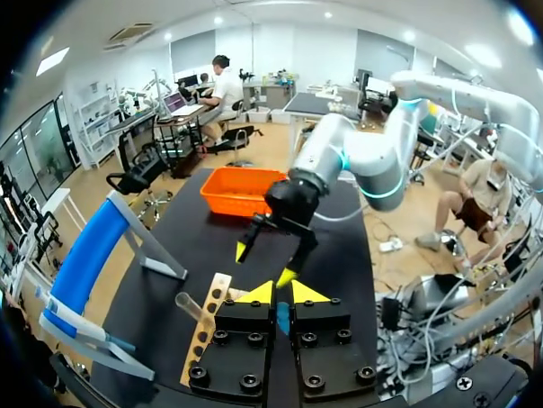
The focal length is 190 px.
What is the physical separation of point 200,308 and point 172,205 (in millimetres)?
503

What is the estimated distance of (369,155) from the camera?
292mm

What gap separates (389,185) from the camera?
1.023 ft

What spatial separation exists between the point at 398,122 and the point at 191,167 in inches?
94.58

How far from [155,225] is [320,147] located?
56.6cm

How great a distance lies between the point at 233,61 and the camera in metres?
3.990

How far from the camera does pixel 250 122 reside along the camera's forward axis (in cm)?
352.2

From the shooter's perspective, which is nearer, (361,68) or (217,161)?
(217,161)

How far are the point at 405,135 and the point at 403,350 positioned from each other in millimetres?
1117

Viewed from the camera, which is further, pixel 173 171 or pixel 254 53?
pixel 254 53

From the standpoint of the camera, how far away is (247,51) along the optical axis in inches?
148.85

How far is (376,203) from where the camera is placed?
35.5cm

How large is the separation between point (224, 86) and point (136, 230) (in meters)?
2.305

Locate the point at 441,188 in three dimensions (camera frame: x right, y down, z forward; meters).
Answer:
(2.562, -0.265, 2.031)

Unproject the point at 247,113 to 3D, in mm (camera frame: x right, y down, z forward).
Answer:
(-477, -1768, 3410)

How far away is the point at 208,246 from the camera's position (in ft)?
1.675

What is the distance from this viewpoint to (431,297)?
0.679 meters

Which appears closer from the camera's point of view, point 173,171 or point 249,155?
point 173,171

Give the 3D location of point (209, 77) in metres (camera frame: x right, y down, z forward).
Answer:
(-1.474, -2.932, 3.540)

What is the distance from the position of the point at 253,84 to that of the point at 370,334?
13.779ft

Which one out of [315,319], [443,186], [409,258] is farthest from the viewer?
[443,186]

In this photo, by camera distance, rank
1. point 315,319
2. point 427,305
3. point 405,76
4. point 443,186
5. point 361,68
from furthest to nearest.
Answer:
point 361,68
point 443,186
point 427,305
point 405,76
point 315,319

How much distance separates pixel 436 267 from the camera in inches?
45.09
